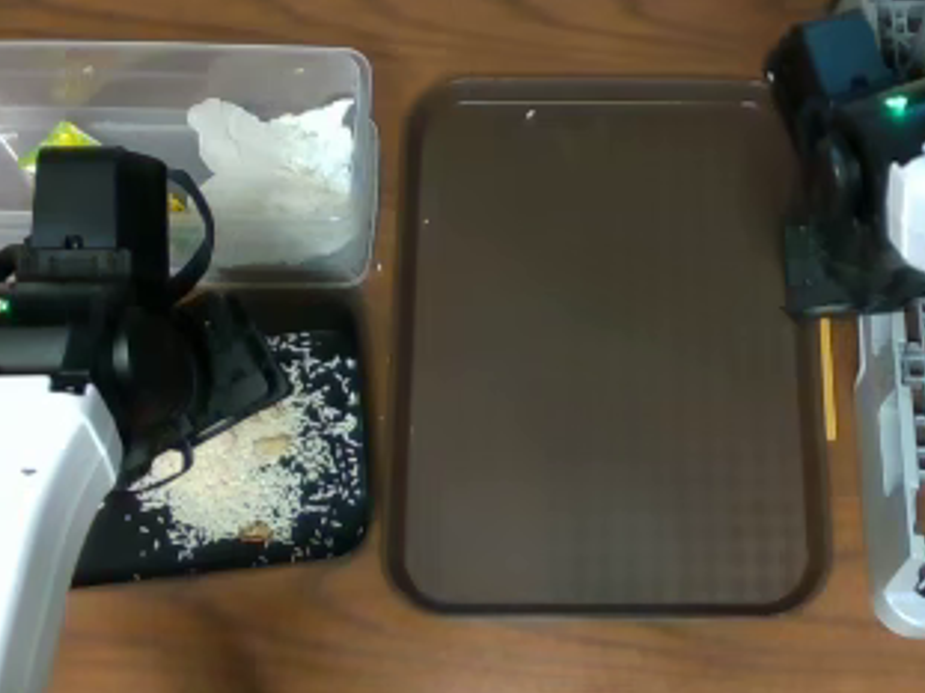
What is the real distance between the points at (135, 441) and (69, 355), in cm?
19.8
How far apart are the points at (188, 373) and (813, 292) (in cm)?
36.4
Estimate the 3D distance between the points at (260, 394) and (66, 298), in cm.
18.0
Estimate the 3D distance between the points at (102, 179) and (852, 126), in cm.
34.2
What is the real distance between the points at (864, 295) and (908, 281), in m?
0.03
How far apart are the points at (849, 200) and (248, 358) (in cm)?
31.7
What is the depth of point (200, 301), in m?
0.72
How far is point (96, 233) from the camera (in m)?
0.60
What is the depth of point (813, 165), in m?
0.66
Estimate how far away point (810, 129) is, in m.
0.72
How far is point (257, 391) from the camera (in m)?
0.71
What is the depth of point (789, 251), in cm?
81.3
